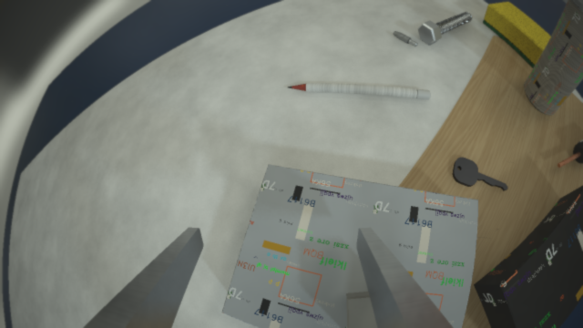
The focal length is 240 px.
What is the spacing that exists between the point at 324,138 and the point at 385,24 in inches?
7.56

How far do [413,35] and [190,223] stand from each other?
0.324 metres

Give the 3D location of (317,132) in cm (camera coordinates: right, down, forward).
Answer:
(2.3, -2.8, 21.3)

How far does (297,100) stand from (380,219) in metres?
0.142

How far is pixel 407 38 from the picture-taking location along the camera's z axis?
0.234 metres

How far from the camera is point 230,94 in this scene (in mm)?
259

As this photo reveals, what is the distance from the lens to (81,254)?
21.3 centimetres

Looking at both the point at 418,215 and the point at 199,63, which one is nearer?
the point at 418,215

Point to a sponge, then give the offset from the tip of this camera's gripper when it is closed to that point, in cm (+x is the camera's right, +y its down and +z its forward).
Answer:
[516, 30], offset (30.1, -21.2, 6.5)

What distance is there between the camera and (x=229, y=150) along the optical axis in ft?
0.739

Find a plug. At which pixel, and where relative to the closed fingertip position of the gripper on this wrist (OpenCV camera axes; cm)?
(404, 38), offset (13.9, -18.4, 11.6)

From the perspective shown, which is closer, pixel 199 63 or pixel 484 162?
pixel 484 162

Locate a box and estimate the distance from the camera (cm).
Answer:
(320, 252), 14.0 cm

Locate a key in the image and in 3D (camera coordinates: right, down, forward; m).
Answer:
(472,174), at (0.148, 0.009, 0.161)

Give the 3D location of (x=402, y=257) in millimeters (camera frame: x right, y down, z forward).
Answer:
(66, 55, 127)

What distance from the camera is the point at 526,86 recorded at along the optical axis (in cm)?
17.1

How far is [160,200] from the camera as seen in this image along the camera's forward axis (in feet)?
0.717

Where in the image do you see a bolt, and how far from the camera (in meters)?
(435, 32), 0.215 meters

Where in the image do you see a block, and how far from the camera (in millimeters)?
(360, 311), 99 millimeters

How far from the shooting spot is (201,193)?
8.34 inches

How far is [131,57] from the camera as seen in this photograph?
6.830ft

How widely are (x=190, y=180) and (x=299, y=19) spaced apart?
255mm

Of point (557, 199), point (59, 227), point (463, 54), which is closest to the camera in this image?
point (557, 199)
